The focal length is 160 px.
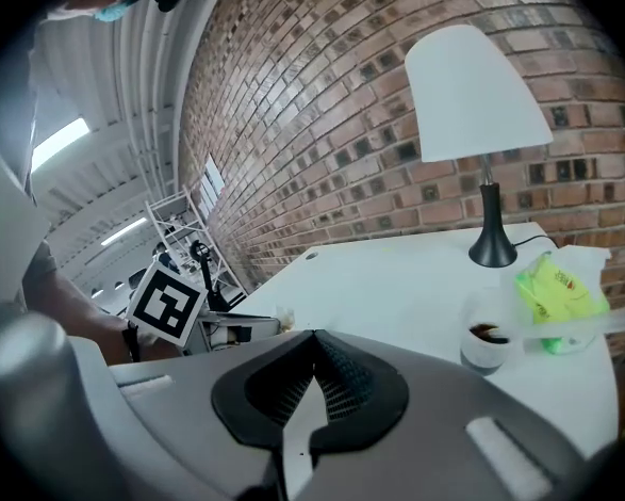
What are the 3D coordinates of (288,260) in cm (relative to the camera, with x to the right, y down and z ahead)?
(-15.8, 6.5, 102.4)

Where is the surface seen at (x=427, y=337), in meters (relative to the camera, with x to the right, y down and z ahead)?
(0.150, 0.114, 0.168)

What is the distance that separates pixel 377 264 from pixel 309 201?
400mm

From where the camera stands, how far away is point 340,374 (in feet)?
0.245

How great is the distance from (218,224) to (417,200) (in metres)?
1.867

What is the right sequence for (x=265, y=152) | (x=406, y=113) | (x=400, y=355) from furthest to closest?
1. (x=265, y=152)
2. (x=406, y=113)
3. (x=400, y=355)

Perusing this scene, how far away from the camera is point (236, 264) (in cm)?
200.5

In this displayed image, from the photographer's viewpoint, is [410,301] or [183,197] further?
[183,197]

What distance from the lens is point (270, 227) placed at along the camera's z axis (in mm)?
956

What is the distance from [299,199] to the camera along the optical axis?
683 mm

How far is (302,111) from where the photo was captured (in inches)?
17.69

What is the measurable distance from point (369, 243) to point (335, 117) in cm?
41.2

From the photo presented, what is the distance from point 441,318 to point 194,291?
30.9cm

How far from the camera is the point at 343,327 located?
0.833 feet

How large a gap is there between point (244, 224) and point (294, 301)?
993mm

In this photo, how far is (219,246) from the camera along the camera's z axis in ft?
7.116

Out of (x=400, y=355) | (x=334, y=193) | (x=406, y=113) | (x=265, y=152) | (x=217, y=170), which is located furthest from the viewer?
(x=217, y=170)

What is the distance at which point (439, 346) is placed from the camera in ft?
0.485

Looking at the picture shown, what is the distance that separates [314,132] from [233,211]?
38.54 inches

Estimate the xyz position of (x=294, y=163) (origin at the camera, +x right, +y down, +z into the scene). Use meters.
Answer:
(-0.073, -0.347, 0.595)

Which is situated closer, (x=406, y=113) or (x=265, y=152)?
(x=406, y=113)

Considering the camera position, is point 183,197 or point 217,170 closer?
point 217,170

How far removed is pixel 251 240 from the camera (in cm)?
124.9
